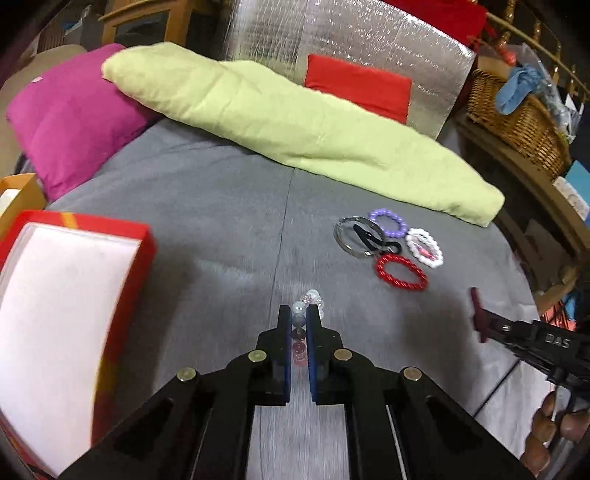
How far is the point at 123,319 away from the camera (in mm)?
126

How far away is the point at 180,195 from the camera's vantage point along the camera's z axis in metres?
0.247

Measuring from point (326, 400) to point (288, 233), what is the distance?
0.199 meters

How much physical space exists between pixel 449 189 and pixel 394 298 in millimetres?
308

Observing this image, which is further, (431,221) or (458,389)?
(431,221)

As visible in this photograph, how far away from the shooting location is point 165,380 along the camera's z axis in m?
0.122

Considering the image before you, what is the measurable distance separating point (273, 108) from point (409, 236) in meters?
0.273

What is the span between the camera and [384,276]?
0.749 ft

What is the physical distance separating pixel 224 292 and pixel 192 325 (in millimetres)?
40

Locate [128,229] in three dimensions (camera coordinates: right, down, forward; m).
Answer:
(-0.150, -0.022, 0.164)

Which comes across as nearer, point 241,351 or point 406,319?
point 241,351

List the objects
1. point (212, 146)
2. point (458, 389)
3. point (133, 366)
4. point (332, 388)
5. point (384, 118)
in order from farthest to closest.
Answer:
point (384, 118) > point (212, 146) > point (458, 389) > point (133, 366) > point (332, 388)

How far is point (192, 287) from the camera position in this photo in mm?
179

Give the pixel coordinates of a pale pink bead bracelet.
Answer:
(299, 316)

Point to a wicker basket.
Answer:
[516, 122]

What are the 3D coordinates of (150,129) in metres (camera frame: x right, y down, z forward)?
(-0.265, -0.228, 0.309)

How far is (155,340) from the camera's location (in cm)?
13.9

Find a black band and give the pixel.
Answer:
[362,234]

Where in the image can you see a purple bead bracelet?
[388,222]

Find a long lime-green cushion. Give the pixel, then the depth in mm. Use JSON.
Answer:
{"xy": [295, 122], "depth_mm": 298}

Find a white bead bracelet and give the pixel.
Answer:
[424, 246]

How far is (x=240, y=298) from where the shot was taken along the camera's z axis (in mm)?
184

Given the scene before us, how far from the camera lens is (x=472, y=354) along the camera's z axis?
7.30 inches
